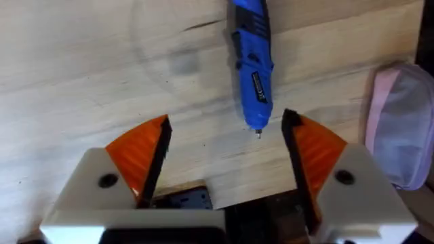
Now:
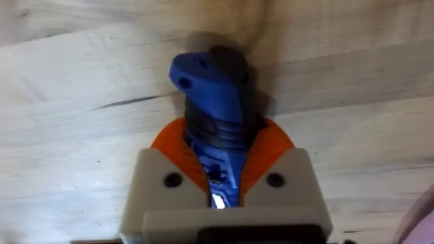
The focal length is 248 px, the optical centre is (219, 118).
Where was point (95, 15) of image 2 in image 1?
out of view
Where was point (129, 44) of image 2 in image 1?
out of view
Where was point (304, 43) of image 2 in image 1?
out of view
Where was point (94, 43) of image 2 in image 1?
out of view
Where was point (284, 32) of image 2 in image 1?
out of view
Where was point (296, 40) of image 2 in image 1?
out of view
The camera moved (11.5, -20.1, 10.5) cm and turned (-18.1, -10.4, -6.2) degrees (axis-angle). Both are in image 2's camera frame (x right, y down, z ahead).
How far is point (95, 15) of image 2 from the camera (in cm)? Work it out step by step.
In image 1: out of view, so can't triangulate
Depth by eye ≈ 13.7 cm
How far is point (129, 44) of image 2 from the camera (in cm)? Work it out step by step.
In image 1: out of view, so can't triangulate
Depth by eye ≈ 14.8 cm
